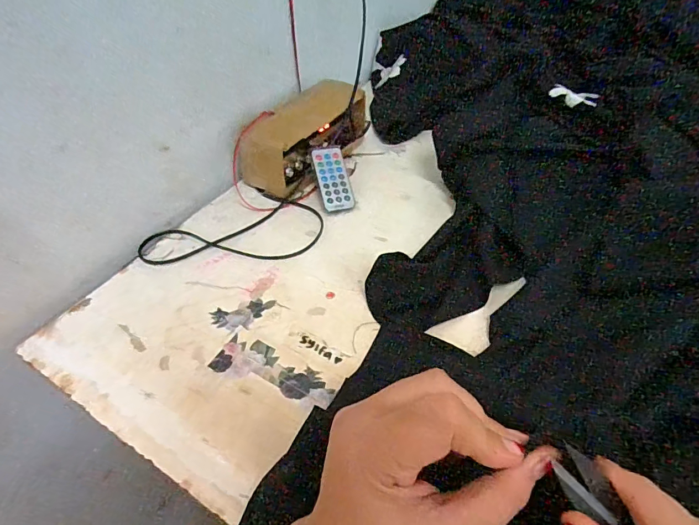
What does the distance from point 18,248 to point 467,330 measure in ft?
1.368

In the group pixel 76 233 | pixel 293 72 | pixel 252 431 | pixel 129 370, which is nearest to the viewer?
pixel 252 431

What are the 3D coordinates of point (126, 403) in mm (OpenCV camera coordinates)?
(-187, 119, 355)

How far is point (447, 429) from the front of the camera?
0.513 ft

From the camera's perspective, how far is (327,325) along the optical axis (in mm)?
409

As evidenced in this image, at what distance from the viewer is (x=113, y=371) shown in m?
0.374

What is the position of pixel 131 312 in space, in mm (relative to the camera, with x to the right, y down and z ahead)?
(-216, 49, 418)

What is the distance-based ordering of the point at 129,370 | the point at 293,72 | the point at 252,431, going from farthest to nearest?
the point at 293,72 → the point at 129,370 → the point at 252,431

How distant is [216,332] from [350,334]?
0.419 ft

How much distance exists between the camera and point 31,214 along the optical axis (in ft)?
1.236

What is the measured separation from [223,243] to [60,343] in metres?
0.180

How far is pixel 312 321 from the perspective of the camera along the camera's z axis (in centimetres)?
41.2

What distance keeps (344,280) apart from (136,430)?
0.230m

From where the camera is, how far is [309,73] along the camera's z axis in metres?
0.618

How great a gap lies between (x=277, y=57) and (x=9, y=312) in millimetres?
409

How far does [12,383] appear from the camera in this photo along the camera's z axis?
1.382ft

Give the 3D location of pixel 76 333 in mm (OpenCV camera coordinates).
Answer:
(-258, 67, 400)

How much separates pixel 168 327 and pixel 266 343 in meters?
0.097

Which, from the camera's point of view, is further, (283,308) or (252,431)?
(283,308)

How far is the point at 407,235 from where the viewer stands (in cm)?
48.8

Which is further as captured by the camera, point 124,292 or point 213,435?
point 124,292

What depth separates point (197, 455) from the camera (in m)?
0.328

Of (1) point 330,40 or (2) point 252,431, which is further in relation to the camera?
(1) point 330,40
